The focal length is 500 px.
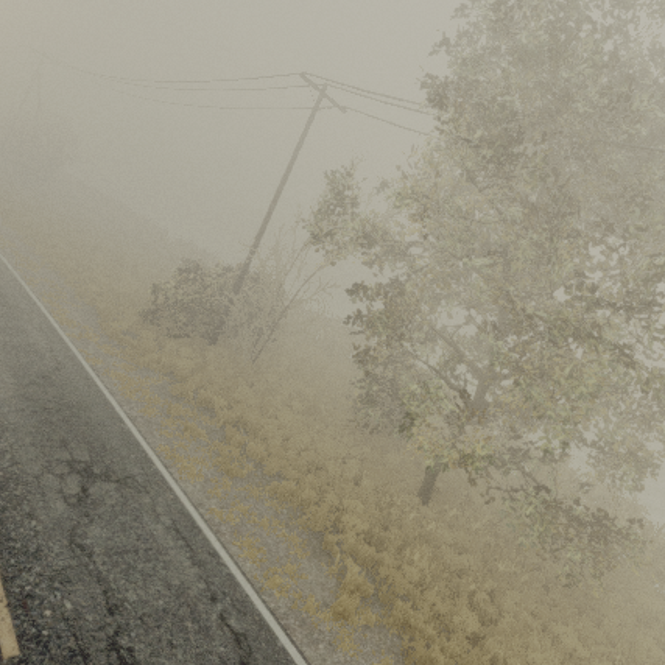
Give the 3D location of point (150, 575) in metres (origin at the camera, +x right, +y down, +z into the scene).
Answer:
(-2.94, 3.92, 8.76)

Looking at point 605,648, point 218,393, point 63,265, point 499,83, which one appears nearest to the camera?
point 499,83

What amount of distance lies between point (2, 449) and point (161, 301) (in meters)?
11.0

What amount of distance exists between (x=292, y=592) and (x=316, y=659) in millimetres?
1450

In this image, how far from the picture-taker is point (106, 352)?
1746 cm

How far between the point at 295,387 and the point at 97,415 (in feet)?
29.6

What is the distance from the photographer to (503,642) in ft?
34.3

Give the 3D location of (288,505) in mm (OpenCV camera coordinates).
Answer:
(-1006, 4139, 12618)

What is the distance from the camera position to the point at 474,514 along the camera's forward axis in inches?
624

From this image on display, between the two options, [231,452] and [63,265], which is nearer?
[231,452]

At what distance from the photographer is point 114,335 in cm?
1882

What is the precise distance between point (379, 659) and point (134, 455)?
6.68m

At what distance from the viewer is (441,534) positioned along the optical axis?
13754 mm

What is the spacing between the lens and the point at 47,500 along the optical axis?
9496 mm

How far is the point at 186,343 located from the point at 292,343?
7851 millimetres

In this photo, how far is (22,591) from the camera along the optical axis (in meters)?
7.63

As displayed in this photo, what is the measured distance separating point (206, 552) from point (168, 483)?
2186 millimetres

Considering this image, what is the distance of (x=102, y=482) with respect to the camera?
10.6 metres

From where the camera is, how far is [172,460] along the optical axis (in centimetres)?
1269

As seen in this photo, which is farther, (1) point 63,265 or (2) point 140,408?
(1) point 63,265

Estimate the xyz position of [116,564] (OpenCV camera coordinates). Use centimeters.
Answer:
(-346, 371, 870)

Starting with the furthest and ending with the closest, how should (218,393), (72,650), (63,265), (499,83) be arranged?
(63,265)
(218,393)
(499,83)
(72,650)

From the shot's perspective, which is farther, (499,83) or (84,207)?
(84,207)
